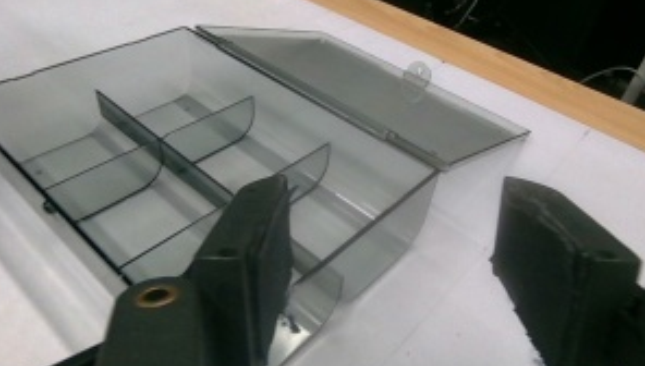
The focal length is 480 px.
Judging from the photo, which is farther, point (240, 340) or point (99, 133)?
point (99, 133)

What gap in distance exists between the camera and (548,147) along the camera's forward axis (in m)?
0.292

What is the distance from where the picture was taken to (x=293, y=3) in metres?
0.438

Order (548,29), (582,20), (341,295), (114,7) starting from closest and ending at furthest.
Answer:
(341,295), (114,7), (582,20), (548,29)

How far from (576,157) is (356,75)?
0.518ft

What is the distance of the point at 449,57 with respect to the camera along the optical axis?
0.420 meters

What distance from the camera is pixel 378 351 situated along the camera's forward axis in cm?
18.3

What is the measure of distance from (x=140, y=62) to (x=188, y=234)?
11.5cm

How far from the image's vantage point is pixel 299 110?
24.9cm

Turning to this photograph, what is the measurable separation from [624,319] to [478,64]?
37.9 centimetres

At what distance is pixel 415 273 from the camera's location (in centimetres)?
21.3

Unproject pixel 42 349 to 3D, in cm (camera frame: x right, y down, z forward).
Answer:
(-10.4, 6.2, 18.0)

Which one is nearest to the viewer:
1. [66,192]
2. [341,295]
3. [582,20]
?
[341,295]

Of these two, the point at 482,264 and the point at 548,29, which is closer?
the point at 482,264

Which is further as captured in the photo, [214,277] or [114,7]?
[114,7]

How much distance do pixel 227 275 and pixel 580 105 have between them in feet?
1.245

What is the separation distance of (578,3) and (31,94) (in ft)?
5.266

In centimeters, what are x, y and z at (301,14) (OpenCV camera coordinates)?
(-1.7, -14.7, 42.1)

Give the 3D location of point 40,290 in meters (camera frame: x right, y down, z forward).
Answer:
(-0.115, 0.044, 0.200)

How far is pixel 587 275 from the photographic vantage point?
0.069 m

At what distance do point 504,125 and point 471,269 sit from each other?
0.131 meters

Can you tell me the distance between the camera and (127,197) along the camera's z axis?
0.789 feet

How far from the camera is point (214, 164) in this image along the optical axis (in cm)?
26.2
